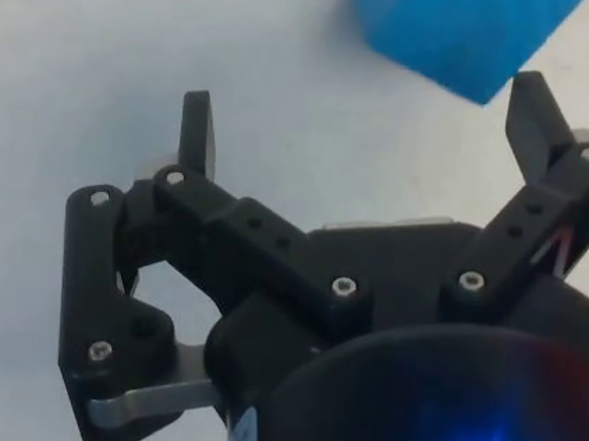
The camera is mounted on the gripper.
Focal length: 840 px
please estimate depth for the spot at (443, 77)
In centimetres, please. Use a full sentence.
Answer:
The spot at (443, 77) has a depth from the camera of 27.4 cm.
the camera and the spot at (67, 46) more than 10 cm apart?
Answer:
Yes
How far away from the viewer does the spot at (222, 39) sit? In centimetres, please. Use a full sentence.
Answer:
The spot at (222, 39) sits 31.8 cm from the camera.
